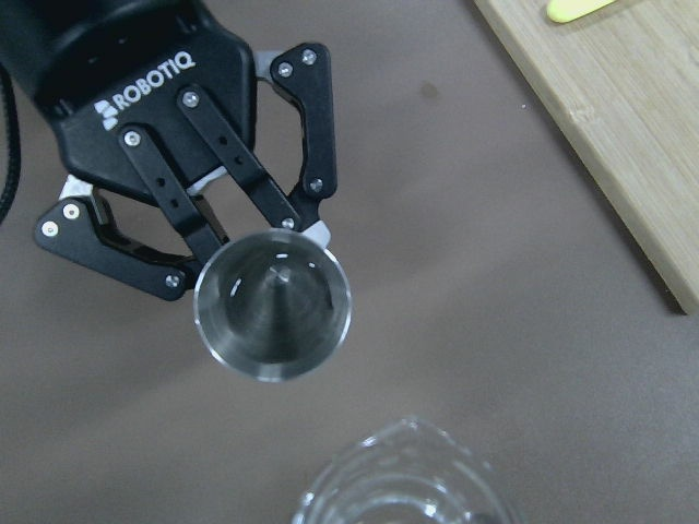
From this vantage point, how far off is the spot at pixel (238, 312)? 16.8 cm
Compute the depth of the spot at pixel (587, 444) in camera coordinates. 28.8 cm
does the spot at pixel (440, 509) exceed 20 cm in distance from the camera
Write 1 for yes and 0 for no. 1
Work out how far the spot at pixel (38, 427) is from the camera's viewpoint. 31.3 cm
From where this photo was taken, how far away is the spot at pixel (339, 461)? 29.5 cm
Which is the more faraway one, the spot at pixel (514, 28) or the spot at pixel (424, 358)? the spot at pixel (514, 28)
How far is the spot at pixel (38, 427) away from the spot at pixel (424, 358)? 24.3 cm
